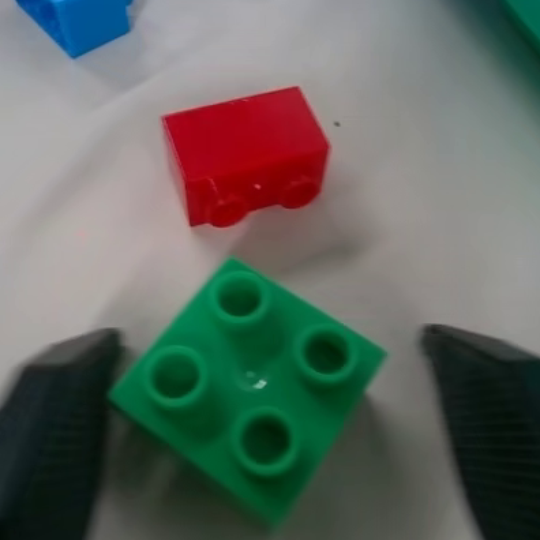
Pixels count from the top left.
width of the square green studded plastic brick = 3.2 cm
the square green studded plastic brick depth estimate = 8.4 cm
